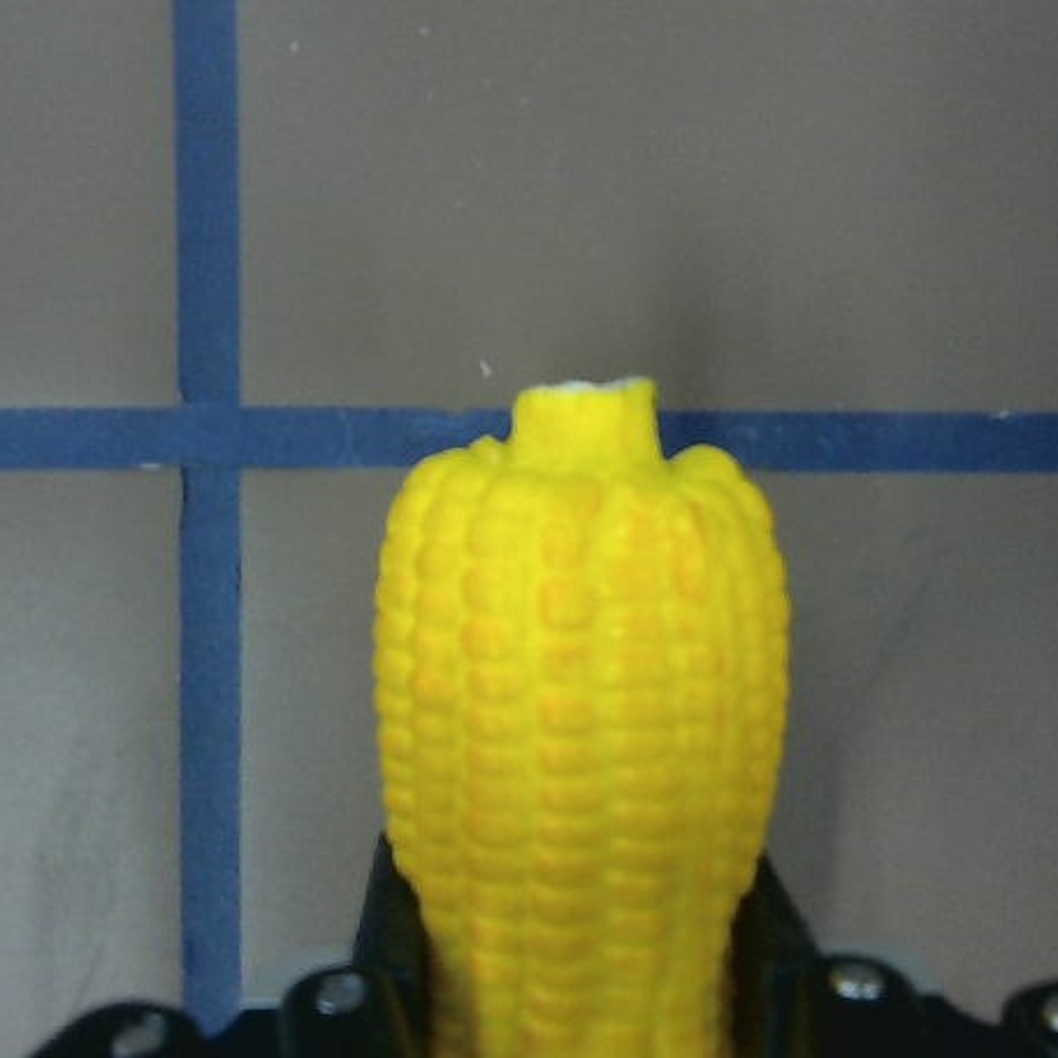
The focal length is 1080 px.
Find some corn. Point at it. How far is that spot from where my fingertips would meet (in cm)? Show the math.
Where the fingertips would meet: at (565, 893), depth ~ 16.0 cm
Corn: at (581, 662), depth ~ 11.6 cm
Forward = object depth - fingertip depth = 11.6 - 16.0 = -4.4 cm
Right of the fingertips ~ -0.2 cm
Down from the fingertips ~ -4.1 cm
Total distance = sqrt(forward**2 + right**2 + down**2) = sqrt((-4.4)**2 + (-0.2)**2 + (-4.1)**2) = 6.0 cm
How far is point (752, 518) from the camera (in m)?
0.127
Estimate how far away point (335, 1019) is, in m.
0.108
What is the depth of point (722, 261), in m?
0.172
